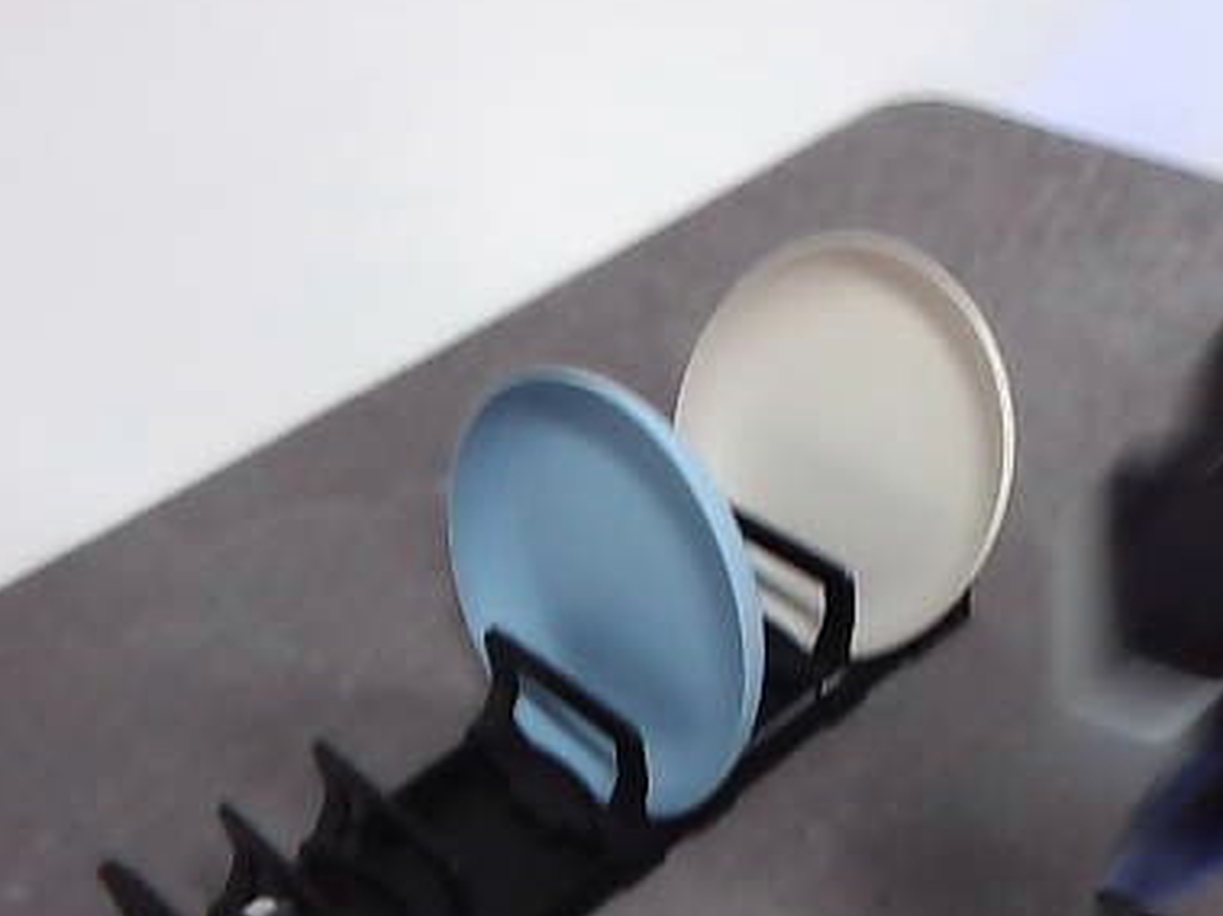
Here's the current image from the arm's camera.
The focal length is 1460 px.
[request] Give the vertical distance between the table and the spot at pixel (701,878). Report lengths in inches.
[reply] 0.0
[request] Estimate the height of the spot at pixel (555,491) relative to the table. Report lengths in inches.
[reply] 5.0
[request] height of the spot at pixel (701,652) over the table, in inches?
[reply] 3.8
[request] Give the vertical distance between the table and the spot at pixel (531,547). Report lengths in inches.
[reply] 3.7
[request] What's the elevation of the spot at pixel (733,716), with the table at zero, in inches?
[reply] 3.4
